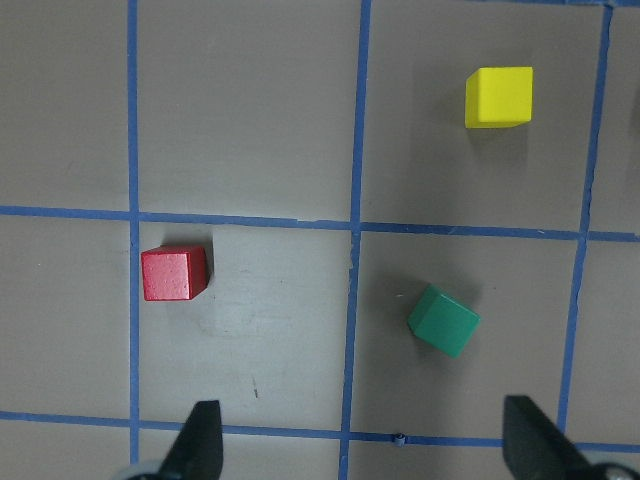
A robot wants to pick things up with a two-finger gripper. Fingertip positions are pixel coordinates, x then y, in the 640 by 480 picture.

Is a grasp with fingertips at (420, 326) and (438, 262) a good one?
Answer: No

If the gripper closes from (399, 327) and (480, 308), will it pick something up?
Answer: Yes

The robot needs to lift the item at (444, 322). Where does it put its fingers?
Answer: [[400, 331], [478, 303]]

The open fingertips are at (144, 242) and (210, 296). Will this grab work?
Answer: Yes

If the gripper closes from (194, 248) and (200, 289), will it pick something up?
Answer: No

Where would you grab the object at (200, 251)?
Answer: [[143, 248], [207, 294]]

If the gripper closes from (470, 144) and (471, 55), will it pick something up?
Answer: Yes

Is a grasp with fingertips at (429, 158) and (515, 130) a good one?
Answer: No

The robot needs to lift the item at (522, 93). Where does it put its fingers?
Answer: [[455, 100], [533, 98]]

